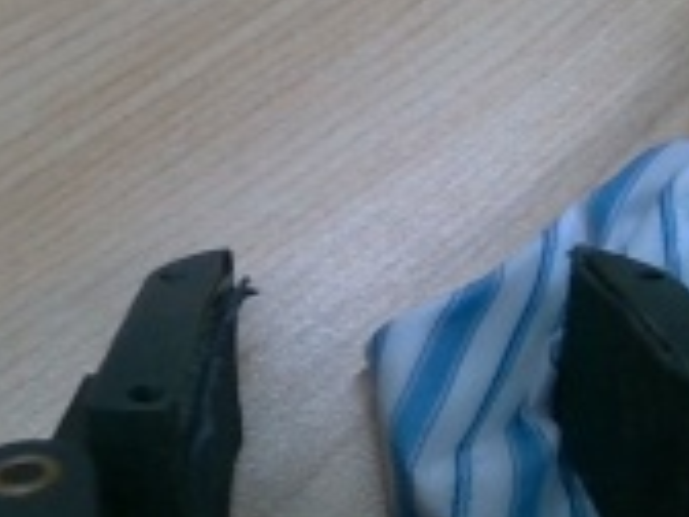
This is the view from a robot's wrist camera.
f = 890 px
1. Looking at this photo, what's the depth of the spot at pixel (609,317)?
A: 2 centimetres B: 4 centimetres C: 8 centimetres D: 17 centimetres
C
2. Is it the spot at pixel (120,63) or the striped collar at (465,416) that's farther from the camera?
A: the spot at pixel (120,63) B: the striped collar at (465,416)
A
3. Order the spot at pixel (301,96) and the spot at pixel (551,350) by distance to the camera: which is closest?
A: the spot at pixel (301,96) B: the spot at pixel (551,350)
B
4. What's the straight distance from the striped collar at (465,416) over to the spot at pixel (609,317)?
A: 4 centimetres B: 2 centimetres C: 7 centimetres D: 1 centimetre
B
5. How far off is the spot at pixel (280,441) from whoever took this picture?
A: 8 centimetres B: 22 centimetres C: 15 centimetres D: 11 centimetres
D
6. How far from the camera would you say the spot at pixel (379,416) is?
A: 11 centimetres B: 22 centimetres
A
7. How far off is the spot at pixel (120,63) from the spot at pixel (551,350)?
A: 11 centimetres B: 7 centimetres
B
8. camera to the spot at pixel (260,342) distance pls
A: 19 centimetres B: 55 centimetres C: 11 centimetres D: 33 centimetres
C
